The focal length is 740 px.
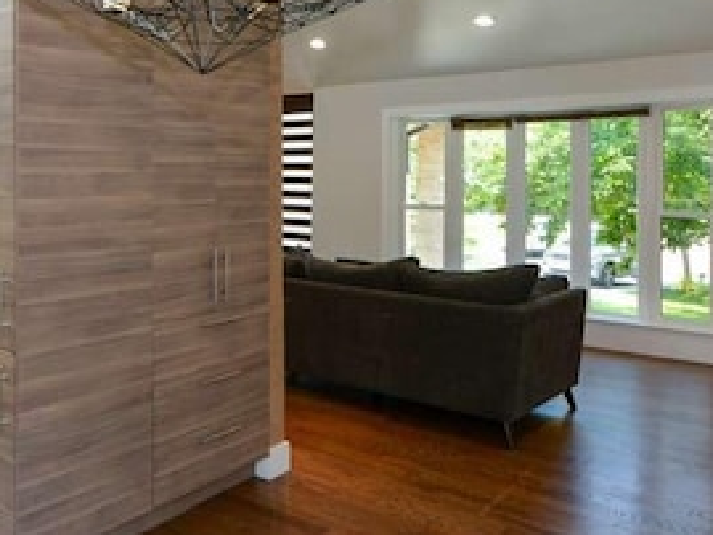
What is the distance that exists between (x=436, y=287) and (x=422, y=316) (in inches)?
7.2

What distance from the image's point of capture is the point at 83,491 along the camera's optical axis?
262 cm

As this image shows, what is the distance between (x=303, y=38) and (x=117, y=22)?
4.25 metres

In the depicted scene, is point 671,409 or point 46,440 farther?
point 671,409

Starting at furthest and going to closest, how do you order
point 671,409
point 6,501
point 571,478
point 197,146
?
1. point 671,409
2. point 571,478
3. point 197,146
4. point 6,501

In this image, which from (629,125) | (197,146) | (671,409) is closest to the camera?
(197,146)

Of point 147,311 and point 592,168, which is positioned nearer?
point 147,311

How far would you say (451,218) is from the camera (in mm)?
7296

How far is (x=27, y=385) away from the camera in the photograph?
235cm

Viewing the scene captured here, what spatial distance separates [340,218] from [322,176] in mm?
485

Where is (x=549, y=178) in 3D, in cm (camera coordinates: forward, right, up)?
(683, 163, 82)

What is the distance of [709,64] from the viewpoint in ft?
19.3

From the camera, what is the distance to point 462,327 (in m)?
4.24

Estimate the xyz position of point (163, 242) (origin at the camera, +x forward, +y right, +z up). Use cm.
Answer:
(279, -75, 10)

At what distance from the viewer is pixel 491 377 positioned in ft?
13.8

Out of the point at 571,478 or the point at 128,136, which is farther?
the point at 571,478

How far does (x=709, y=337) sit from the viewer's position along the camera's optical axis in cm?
615

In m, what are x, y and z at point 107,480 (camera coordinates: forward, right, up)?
(2.71, -0.91, -0.76)

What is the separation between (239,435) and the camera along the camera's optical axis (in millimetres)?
3329

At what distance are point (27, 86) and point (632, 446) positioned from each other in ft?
11.7

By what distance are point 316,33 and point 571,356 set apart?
3.38m

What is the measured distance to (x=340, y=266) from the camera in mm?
4861

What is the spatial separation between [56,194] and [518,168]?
5212mm
